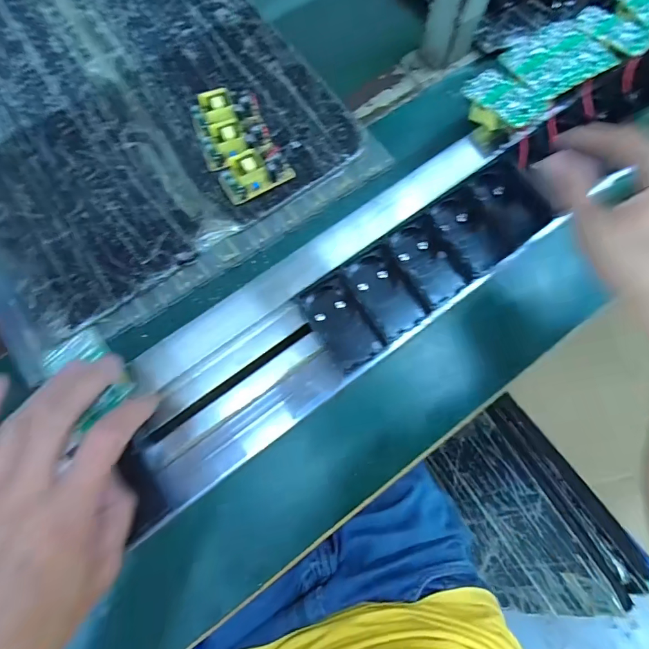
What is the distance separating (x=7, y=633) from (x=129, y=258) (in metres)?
0.275

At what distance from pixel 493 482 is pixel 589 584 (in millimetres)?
230

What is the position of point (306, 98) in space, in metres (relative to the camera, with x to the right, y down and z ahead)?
(-0.018, -0.235, 0.408)

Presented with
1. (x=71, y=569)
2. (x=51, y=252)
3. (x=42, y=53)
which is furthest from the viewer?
(x=42, y=53)

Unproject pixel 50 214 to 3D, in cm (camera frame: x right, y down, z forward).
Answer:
(-26.0, -10.5, 37.2)

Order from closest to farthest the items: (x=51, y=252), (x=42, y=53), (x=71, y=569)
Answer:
(x=71, y=569) < (x=51, y=252) < (x=42, y=53)

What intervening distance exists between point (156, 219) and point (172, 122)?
11.0cm

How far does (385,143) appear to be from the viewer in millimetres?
411

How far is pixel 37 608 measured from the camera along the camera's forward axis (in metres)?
0.188

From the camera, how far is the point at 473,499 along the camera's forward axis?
0.863 m

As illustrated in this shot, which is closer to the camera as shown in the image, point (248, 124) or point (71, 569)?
point (71, 569)

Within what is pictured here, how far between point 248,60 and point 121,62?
135 mm

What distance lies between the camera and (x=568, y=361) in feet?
1.479

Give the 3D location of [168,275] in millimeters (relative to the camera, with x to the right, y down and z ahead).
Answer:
(-144, -46, 362)

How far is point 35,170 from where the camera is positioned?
38.7 centimetres

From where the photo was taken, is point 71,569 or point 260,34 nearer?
point 71,569

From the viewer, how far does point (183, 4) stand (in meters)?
0.441

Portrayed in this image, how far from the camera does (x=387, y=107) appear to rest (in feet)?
1.396

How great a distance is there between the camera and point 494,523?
2.770 ft

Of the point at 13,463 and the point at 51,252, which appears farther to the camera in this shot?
the point at 51,252

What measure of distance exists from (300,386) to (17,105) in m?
0.417

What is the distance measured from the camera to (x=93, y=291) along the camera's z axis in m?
0.353

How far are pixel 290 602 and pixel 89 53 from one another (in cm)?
61.4
